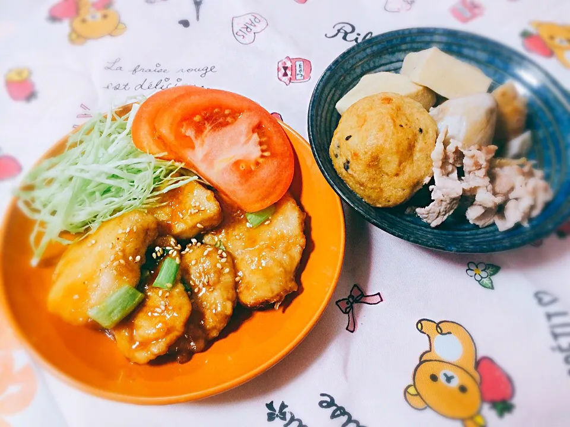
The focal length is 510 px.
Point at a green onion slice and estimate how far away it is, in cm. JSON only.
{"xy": [116, 306], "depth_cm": 24.3}
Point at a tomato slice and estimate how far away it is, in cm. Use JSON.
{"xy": [230, 145], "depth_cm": 28.1}
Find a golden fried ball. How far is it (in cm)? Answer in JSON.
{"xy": [385, 147], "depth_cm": 25.9}
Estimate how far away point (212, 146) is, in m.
0.279
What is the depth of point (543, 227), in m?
0.219
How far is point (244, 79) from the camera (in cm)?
35.1
